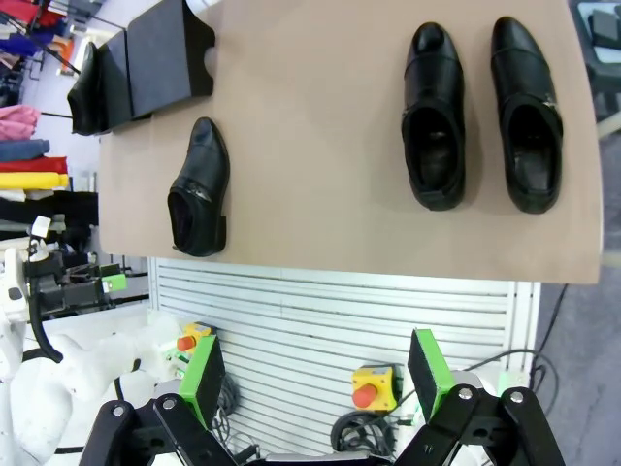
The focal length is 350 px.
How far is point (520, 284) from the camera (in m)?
0.53
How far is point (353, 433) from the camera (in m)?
0.68
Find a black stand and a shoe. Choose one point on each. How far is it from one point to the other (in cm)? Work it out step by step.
Black stand: at (160, 58), depth ≈ 63.6 cm
Shoe: at (199, 185), depth ≈ 61.0 cm
Difference across the image ≈ 31.2 cm
Depth difference = 63.6 − 61.0 = 2.6 cm
Total distance = √(difference across the image² + depth difference²) = √(31.2² + 2.6²) = 31.3 cm
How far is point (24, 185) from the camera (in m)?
1.36
